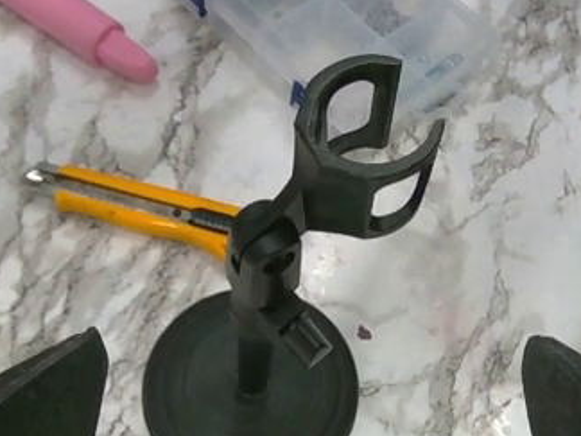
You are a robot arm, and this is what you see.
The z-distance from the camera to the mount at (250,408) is 36.0 centimetres.
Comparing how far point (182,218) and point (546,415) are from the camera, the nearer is point (546,415).
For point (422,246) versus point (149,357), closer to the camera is point (149,357).
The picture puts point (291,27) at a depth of 46.0 centimetres.
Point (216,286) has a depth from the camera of 41.3 centimetres.
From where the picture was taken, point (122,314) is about 40.0 centimetres away.
